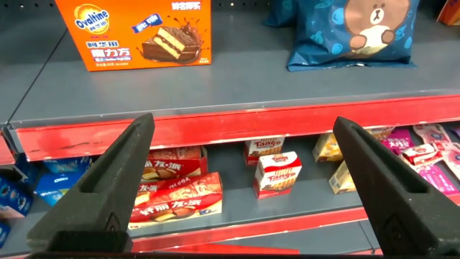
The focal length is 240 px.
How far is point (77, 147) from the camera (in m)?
0.29
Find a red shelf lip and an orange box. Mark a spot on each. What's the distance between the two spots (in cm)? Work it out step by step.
Red shelf lip: pixel (80, 139), depth: about 28.2 cm
Orange box: pixel (136, 33), depth: about 31.8 cm
Gap in the image plane: about 15.3 cm
Depth gap = 31.8 - 28.2 = 3.6 cm
Straight-line distance = sqrt(gap in the image plane^2 + depth gap^2) = sqrt(15.3^2 + 3.6^2) = 15.7 cm
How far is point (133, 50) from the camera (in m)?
0.33
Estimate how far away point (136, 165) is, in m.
0.10
